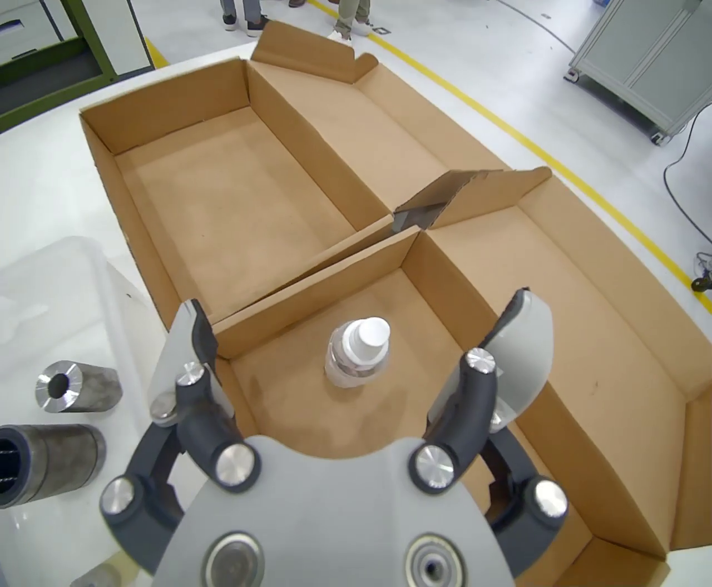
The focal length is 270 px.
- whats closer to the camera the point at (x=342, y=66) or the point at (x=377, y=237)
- The point at (x=377, y=237)
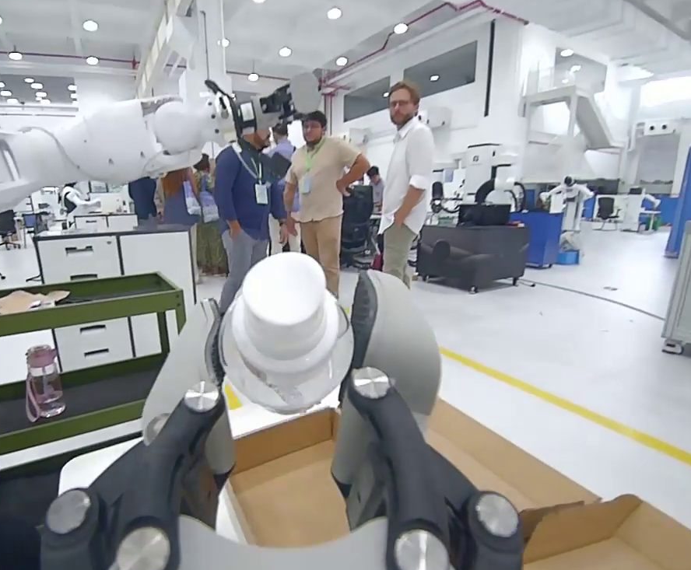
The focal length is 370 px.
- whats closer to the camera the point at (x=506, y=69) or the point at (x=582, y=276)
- The point at (x=582, y=276)
